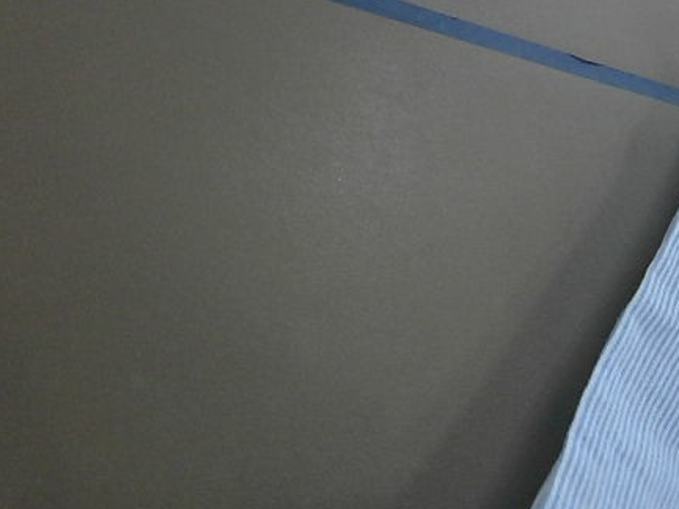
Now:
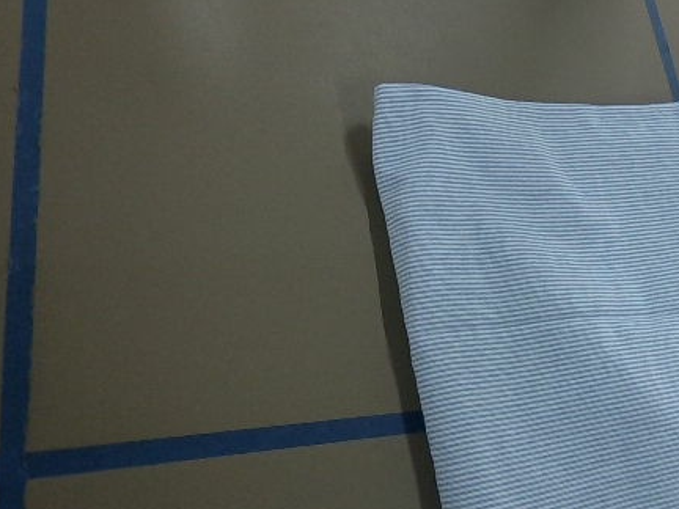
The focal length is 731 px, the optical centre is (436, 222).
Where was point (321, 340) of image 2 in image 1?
out of view
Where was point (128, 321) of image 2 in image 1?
out of view
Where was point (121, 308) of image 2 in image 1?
out of view
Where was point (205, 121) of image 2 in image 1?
out of view
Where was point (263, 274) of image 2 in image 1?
out of view
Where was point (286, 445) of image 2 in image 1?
out of view
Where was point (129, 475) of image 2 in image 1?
out of view
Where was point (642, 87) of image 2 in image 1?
out of view
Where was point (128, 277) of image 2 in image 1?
out of view
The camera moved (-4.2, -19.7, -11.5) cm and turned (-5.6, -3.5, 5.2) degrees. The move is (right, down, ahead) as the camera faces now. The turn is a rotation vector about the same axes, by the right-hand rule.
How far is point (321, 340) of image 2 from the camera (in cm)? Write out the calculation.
Match in image 1: out of view, so can't triangulate
Depth by eye: about 34.1 cm
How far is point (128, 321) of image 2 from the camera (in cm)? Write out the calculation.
Match in image 1: out of view, so can't triangulate
Depth by eye: about 31.0 cm
